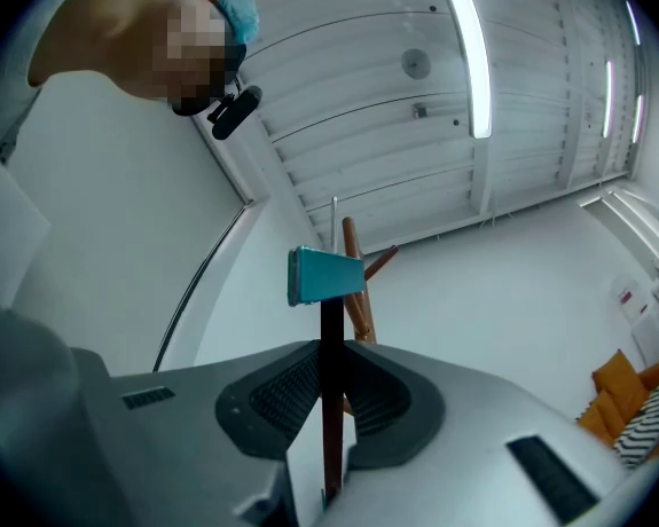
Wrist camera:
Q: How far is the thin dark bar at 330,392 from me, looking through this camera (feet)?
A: 0.3 ft
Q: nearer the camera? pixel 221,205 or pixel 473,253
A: Pixel 221,205
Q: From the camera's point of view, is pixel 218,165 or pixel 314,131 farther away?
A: Pixel 314,131
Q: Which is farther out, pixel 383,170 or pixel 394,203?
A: Pixel 394,203
